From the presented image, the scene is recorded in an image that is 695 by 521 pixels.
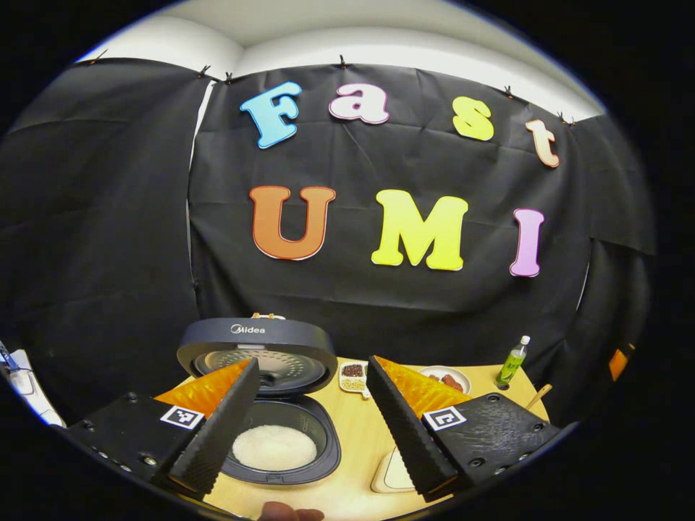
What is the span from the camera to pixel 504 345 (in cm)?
76.4

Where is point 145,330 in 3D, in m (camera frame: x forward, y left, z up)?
(0.566, 0.725, -0.294)

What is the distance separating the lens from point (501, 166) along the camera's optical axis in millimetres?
690

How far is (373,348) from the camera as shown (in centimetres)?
81.5

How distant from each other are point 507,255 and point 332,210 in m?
0.684

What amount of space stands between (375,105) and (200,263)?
97.2cm

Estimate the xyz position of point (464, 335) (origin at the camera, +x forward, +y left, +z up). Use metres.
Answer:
(0.793, -0.473, -0.331)

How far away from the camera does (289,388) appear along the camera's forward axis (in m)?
0.328

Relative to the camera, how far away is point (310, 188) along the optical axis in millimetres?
759

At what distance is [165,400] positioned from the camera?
6.2 centimetres

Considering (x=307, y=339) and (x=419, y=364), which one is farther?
(x=419, y=364)

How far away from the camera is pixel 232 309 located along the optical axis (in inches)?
32.96

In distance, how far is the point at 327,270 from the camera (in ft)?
2.609

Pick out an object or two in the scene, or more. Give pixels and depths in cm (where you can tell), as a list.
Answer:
- wooden table (360, 449)
- rice cooker (280, 441)
- green bottle (513, 359)
- small divided dish (353, 375): 59.0 cm

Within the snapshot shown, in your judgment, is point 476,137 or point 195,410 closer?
point 195,410

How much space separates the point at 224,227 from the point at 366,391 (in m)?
0.792

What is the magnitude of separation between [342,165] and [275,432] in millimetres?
880

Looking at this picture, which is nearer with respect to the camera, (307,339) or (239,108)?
(307,339)
